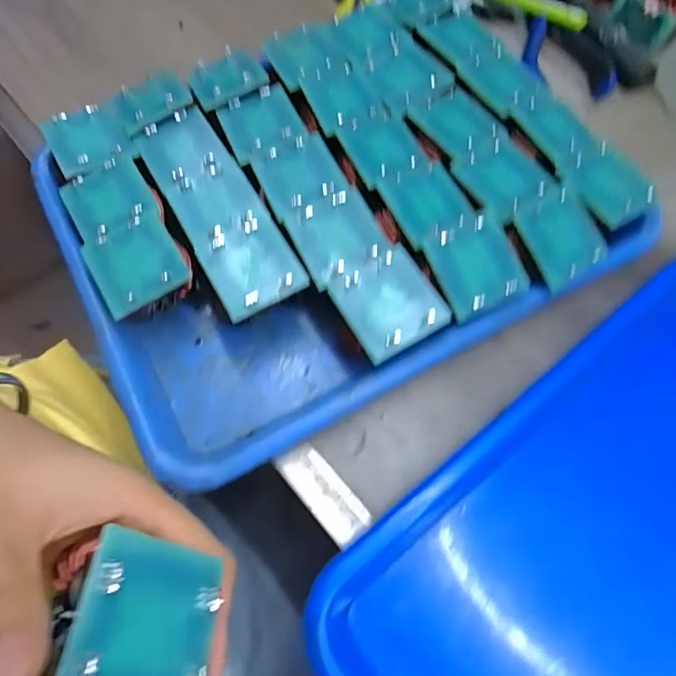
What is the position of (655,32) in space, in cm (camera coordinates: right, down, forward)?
(25.0, -24.3, 40.4)

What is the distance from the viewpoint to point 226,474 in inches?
9.30

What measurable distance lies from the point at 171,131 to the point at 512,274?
212 millimetres

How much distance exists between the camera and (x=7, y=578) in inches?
4.94

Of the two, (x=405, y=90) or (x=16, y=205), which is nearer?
(x=405, y=90)

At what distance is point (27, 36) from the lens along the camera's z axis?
1.254ft

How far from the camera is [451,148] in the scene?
0.970 feet

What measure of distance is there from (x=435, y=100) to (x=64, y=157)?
231 millimetres

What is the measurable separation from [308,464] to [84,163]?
8.36 inches

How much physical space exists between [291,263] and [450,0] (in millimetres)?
231

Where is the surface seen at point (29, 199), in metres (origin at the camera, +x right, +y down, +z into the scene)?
(-0.850, -0.382, 1.271)

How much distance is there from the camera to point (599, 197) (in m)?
0.29

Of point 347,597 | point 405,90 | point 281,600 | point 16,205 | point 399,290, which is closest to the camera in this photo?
point 347,597

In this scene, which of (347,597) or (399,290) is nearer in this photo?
(347,597)

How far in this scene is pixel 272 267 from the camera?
10.04 inches

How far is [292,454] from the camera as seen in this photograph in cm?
26.9

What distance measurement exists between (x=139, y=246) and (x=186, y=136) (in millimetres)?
80

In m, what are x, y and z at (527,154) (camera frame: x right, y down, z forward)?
(0.114, -0.112, 0.306)

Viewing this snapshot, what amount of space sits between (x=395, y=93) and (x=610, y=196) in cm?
14.1

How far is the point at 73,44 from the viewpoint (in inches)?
15.17

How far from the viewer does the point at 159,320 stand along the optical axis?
284 mm

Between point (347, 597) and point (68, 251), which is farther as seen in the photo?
point (68, 251)

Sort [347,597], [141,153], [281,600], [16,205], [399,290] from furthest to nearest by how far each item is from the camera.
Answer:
1. [16,205]
2. [281,600]
3. [141,153]
4. [399,290]
5. [347,597]
